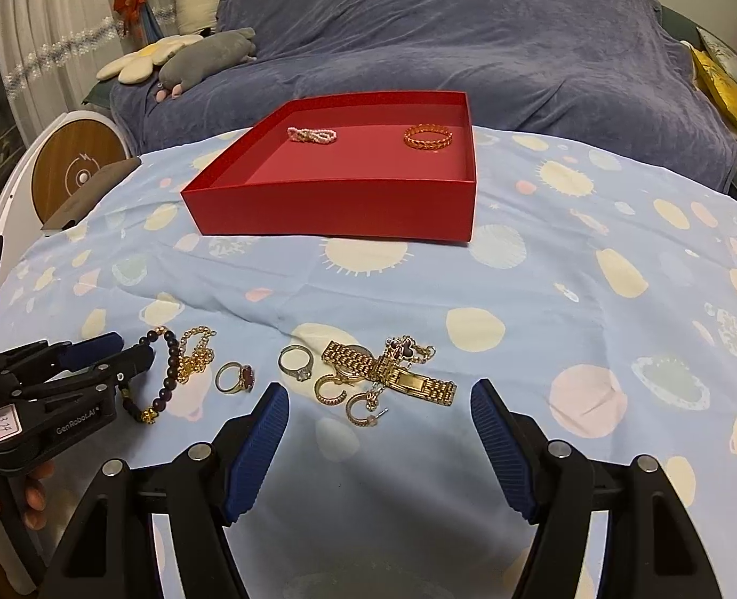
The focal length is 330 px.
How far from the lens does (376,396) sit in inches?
6.45

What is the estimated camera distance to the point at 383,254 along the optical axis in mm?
233

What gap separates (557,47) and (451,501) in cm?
126.4

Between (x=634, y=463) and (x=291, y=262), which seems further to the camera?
(x=291, y=262)

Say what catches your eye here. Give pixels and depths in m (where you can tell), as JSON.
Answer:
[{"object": "gold watch", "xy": [393, 372], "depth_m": 0.171}, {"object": "red tray", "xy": [334, 202], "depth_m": 0.223}, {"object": "pearl bracelet", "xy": [312, 134]}, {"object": "dark bead bracelet", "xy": [171, 372]}, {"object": "gold bangle", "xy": [427, 138]}, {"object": "light blue spotted cloth", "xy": [616, 298], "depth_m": 0.180}]

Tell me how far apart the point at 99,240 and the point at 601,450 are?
52.9 centimetres

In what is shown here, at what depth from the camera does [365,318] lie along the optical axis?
0.645 feet

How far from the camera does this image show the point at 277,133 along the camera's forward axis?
1.228 ft

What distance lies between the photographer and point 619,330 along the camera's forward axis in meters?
0.166

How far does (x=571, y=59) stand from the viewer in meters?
0.691

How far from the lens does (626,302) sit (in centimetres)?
17.7

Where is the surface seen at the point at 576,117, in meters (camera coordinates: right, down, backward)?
(0.518, -0.459, -0.607)

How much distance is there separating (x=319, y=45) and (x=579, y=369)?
132.9 cm

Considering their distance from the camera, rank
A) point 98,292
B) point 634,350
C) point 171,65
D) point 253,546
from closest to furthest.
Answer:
point 253,546 < point 634,350 < point 98,292 < point 171,65

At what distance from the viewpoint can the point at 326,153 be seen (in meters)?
0.355

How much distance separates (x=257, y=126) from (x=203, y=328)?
25.8cm

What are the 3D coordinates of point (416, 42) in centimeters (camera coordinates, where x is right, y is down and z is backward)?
(15.4, -86.6, -84.8)

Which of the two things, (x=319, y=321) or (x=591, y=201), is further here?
(x=591, y=201)
